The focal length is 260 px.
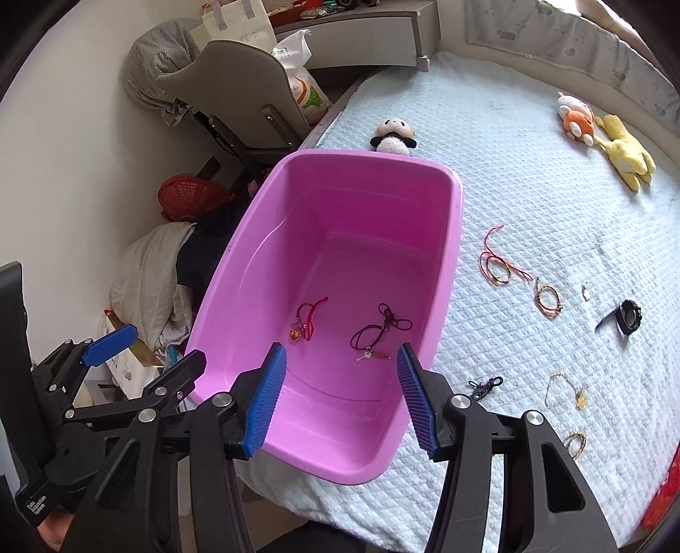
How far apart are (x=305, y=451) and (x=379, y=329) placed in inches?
9.31

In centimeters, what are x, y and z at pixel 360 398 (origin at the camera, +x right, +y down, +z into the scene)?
(3.0, 16.9, 38.5)

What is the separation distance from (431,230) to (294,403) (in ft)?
1.138

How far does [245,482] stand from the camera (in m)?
0.368

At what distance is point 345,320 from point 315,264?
12.0cm

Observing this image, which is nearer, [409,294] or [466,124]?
[409,294]

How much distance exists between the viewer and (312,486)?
0.342 m

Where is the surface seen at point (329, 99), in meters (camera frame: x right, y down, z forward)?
(-0.040, -0.641, 0.711)

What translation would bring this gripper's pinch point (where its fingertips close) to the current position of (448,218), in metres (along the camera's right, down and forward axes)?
(0.110, -0.111, 0.119)

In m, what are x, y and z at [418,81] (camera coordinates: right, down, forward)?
(0.249, -0.673, 0.614)

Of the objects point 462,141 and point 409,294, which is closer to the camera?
point 409,294

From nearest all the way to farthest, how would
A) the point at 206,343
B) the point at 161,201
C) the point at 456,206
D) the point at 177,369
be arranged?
the point at 177,369
the point at 456,206
the point at 206,343
the point at 161,201

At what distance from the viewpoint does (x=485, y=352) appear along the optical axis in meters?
0.359

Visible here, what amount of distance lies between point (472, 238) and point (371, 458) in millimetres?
392

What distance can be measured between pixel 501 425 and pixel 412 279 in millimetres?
362

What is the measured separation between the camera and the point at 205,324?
0.282 meters

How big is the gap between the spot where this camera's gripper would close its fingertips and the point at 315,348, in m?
0.306

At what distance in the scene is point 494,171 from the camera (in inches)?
17.89

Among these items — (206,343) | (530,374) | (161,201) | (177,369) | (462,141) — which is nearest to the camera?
(177,369)

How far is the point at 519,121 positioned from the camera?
1.598 feet

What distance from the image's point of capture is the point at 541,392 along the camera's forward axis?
30.9 cm

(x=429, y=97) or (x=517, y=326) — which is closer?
(x=517, y=326)

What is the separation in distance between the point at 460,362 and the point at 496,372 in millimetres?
64

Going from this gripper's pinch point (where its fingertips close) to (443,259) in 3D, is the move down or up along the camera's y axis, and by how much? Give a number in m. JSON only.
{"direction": "up", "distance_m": 0.066}

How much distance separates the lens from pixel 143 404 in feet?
0.311

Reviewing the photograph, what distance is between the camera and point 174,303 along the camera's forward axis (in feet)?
2.520

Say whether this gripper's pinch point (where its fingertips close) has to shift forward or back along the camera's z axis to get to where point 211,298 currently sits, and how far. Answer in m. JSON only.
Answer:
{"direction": "forward", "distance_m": 0.157}
